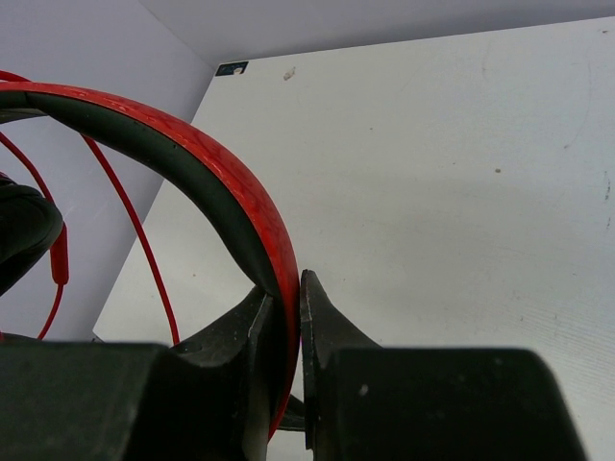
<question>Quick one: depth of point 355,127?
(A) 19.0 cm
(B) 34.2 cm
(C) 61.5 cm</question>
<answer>(C)</answer>
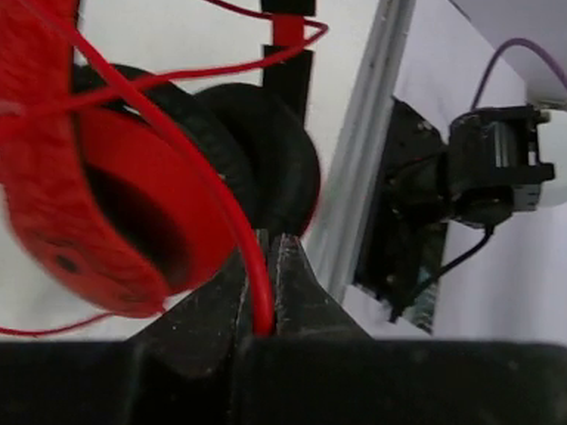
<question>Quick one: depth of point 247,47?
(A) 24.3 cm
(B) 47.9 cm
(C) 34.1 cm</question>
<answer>(B)</answer>
